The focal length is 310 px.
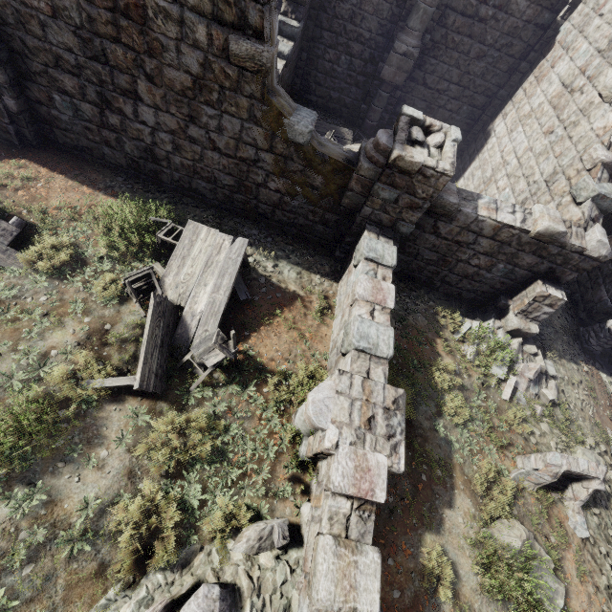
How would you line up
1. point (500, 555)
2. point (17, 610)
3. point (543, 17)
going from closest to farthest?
1. point (17, 610)
2. point (500, 555)
3. point (543, 17)

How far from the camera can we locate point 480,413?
7352mm

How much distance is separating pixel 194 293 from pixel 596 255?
30.4 feet

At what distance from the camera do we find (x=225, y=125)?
6633mm

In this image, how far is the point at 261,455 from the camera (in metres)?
5.36

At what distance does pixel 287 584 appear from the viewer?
4285 millimetres

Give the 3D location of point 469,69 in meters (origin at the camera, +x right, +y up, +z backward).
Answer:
(6.57, 9.54, -12.34)

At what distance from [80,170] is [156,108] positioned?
9.37 feet

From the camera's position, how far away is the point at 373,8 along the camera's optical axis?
1147 cm

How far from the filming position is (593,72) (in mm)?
8586

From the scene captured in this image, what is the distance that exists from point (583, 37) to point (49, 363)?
16.4m

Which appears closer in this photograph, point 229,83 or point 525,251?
point 229,83

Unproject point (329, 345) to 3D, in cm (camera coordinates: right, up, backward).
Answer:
(54, -92, -711)

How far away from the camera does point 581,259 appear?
752 centimetres

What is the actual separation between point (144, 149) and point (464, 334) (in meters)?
9.65

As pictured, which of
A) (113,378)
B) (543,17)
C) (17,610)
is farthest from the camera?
(543,17)

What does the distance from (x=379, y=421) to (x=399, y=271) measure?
529 cm

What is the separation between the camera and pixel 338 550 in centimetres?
388

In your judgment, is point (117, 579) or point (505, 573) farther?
point (505, 573)

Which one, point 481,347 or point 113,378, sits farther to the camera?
point 481,347

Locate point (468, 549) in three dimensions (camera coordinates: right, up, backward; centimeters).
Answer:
(294, -441, -555)

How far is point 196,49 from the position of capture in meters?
5.60

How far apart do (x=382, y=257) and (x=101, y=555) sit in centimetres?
678
